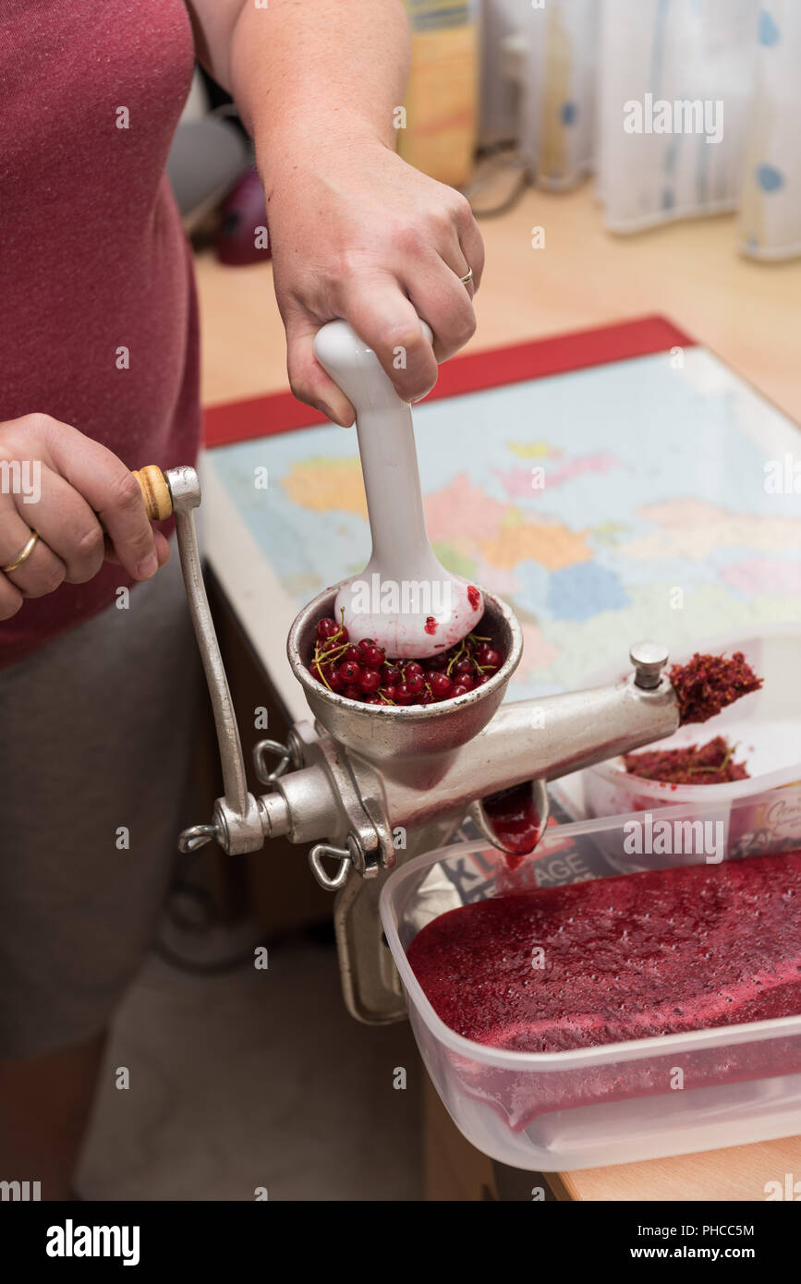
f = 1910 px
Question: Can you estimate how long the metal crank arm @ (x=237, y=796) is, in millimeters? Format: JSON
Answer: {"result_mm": 182}

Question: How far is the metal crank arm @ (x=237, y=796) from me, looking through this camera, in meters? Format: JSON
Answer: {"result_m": 0.900}

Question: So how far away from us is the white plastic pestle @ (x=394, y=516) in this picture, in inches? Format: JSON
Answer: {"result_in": 34.6}

